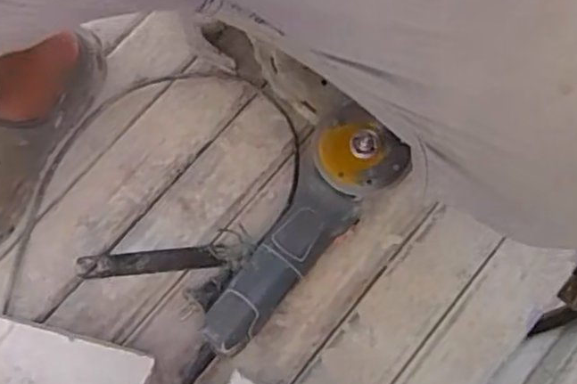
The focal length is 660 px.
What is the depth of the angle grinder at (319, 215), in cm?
66.2
